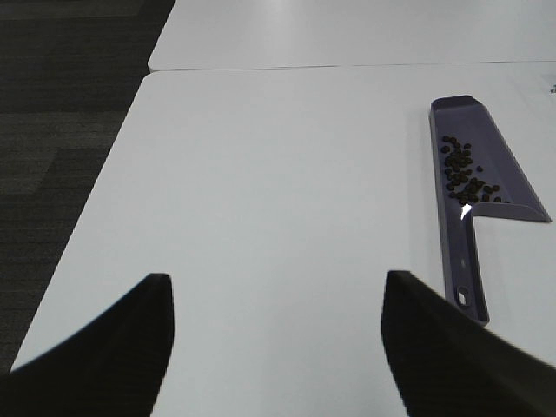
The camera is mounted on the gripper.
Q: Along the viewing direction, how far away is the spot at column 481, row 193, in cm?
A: About 49.0 cm from the camera.
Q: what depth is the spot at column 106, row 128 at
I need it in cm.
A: Estimated at 176.9 cm.
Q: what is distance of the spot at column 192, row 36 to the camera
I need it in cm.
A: I'd estimate 74.5 cm.
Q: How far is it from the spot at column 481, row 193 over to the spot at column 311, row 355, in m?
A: Approximately 0.271 m.
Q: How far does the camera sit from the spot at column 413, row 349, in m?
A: Depth: 0.099 m.
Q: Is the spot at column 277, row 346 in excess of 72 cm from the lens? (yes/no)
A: No.
